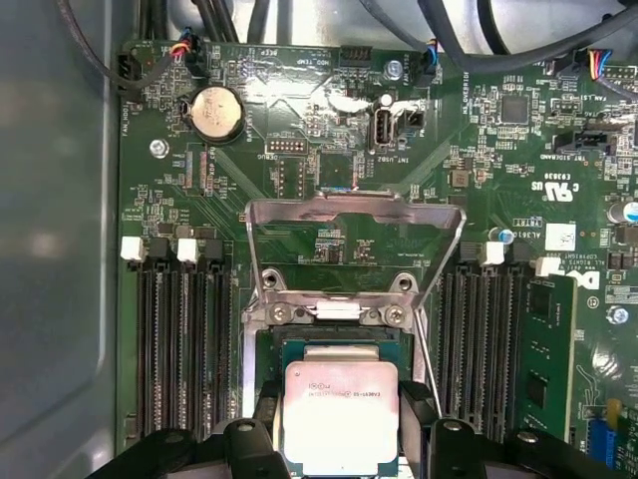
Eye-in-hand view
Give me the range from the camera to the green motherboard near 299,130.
6.4 inches
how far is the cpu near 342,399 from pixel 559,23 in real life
7.5 inches
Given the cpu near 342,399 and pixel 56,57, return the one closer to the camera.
pixel 56,57
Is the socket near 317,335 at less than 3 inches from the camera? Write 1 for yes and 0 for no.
0
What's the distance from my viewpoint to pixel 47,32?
4.6 inches
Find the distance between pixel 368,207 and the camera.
6.5 inches
